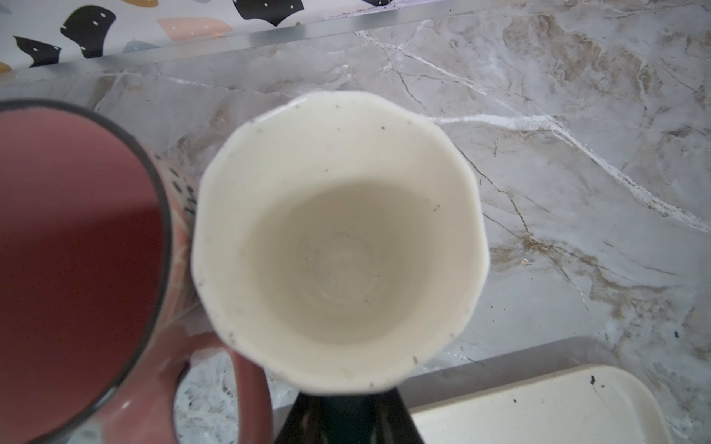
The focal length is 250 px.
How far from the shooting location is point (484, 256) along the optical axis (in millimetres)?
69

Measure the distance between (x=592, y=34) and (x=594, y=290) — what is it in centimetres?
21.4

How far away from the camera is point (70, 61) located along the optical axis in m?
0.225

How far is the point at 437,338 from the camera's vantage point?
0.212ft

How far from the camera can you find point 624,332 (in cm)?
17.8

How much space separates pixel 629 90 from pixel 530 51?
0.291 feet

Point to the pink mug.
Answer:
(77, 250)

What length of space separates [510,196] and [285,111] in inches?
7.37

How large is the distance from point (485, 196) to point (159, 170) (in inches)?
7.95

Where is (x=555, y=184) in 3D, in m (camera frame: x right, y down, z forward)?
(0.162, -0.036, 0.198)

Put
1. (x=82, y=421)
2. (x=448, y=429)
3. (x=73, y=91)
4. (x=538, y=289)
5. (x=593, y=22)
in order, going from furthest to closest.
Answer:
1. (x=593, y=22)
2. (x=73, y=91)
3. (x=538, y=289)
4. (x=448, y=429)
5. (x=82, y=421)

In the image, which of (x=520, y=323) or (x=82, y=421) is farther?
(x=520, y=323)

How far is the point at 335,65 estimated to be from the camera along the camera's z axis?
212mm

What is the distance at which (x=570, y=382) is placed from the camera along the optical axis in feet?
0.552

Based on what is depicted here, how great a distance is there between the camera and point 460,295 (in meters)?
0.069

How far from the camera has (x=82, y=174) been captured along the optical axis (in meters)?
0.085

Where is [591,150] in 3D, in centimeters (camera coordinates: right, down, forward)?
(19.6, -6.3, 20.4)

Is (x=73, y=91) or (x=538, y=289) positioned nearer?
(x=538, y=289)
